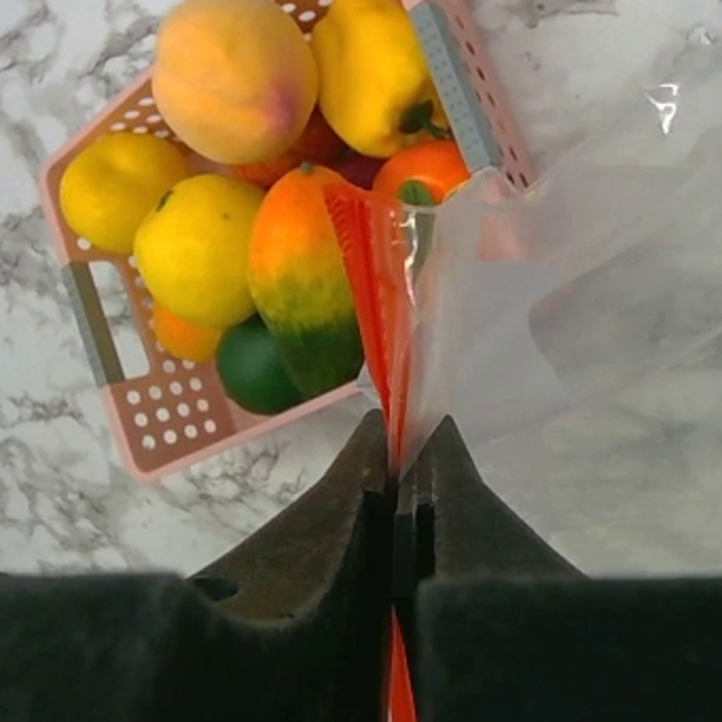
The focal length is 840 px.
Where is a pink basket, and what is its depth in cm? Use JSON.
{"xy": [174, 420], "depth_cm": 52.4}
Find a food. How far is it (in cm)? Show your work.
Position in the image: (236, 73)
Edge pixels: (153, 77), (316, 77)
Apparent size = 316 - 153 = 163 px
Real size ≈ 7.6 cm
Depth = focal length · real size / apparent size = 840 · 7.6 / 163 = 39.2 cm
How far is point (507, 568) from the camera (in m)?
0.078
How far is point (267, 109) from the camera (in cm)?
37.6
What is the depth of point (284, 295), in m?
0.378
